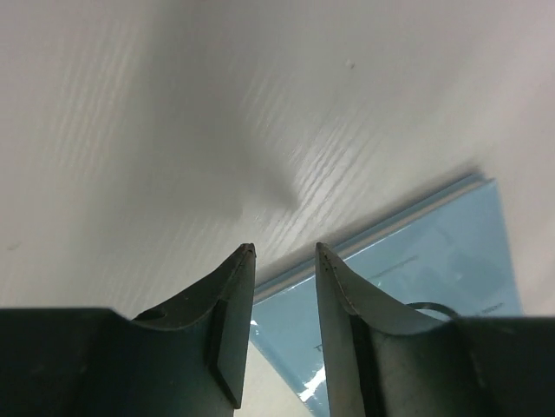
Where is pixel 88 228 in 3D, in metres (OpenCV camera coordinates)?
(-0.086, 0.009, 0.149)

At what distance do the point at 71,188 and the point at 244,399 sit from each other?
163mm

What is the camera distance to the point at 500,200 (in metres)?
0.178

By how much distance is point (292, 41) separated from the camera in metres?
0.129

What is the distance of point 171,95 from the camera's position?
5.12 inches

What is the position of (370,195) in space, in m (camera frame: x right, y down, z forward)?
(0.043, -0.007, 0.164)

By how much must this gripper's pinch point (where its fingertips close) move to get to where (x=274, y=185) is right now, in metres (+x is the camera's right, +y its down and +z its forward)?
(-0.004, -0.030, 0.004)

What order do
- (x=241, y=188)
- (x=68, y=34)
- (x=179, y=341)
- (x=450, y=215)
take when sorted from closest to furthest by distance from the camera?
(x=179, y=341) < (x=68, y=34) < (x=241, y=188) < (x=450, y=215)

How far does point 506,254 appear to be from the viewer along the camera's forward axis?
19.6cm

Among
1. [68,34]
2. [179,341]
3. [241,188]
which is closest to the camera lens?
[179,341]

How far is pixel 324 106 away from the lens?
0.142 meters

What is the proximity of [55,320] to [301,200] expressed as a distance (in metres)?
0.130

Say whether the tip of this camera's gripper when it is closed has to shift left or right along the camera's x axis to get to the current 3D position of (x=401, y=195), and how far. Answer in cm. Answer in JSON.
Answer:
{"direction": "right", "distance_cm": 5.8}

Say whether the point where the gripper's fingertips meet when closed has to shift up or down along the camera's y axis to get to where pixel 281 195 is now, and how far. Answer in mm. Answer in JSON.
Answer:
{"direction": "up", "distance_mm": 25}

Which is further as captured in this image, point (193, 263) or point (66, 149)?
point (193, 263)

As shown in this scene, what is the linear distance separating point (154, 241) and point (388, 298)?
11.1cm

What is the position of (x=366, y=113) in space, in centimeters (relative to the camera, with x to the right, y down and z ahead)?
(3.6, -4.1, 14.6)

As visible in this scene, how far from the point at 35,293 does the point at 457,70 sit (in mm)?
216

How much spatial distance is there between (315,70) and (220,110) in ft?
0.134

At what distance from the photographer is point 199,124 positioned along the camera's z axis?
137 millimetres

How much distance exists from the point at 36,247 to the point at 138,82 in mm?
87

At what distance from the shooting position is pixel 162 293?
17.0cm

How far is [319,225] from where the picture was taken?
0.167 meters

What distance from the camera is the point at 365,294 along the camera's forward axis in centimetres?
9.0

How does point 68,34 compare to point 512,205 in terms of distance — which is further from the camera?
point 512,205

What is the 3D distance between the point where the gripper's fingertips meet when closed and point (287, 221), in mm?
19
